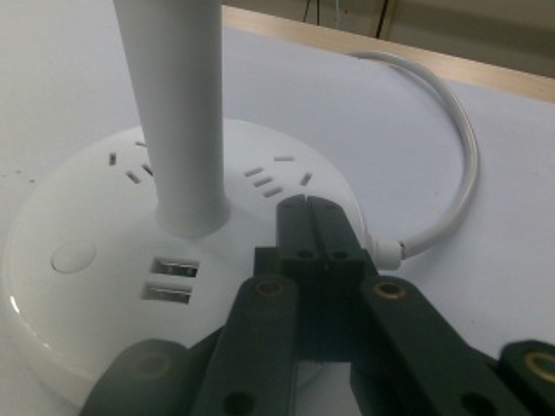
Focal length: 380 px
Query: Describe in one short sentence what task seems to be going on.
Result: A gripper is being positioned over a white device with power sockets and USB ports.
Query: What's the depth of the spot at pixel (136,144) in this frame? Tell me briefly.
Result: Roughly 14.8 centimeters.
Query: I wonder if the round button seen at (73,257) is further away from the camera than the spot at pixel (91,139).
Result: no
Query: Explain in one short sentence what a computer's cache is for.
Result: A cache keeps frequently used data close at hand so it can be accessed faster.
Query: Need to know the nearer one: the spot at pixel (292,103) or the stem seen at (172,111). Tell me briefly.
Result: The stem seen at (172,111), it seems.
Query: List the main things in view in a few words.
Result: White socket tower base, cable, black gripper, table
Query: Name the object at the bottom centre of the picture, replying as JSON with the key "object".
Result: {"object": "black robot gripper"}
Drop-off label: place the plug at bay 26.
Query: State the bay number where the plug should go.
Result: Bay 26
